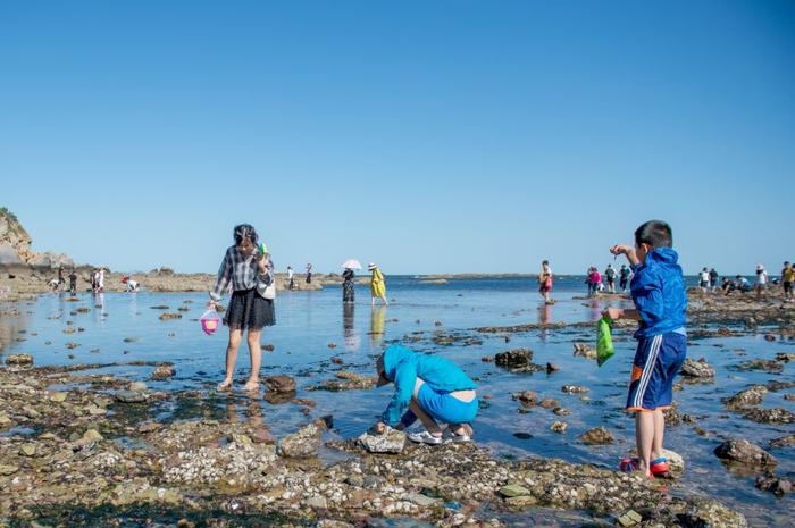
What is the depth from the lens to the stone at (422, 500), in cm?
486.3
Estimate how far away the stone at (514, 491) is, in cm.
505.5
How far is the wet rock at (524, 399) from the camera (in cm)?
882.8
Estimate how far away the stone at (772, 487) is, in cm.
523.4
